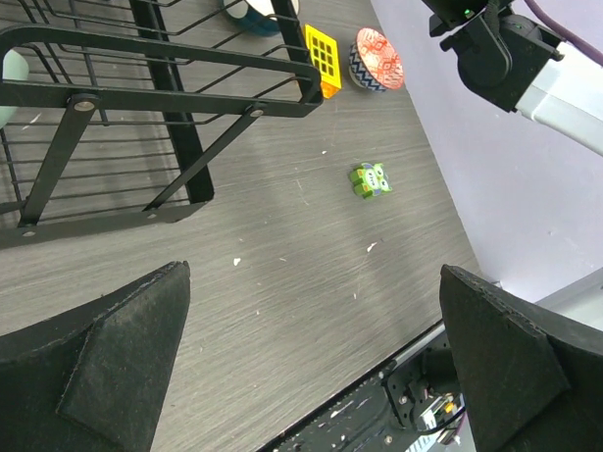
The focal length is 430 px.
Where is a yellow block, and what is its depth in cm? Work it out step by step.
Position in the image: (323, 54)
Opposite edges: (316, 28), (337, 91)
Size in pixels = √((337 - 316)² + (91 - 28)²) = 66 px
Actual size ≈ 11.0 cm
Depth = focal length · actual size / size in pixels = 430 · 11.0 / 66 = 71.7 cm
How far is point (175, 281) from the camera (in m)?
0.13
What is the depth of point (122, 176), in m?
0.43
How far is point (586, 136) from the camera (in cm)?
34.5
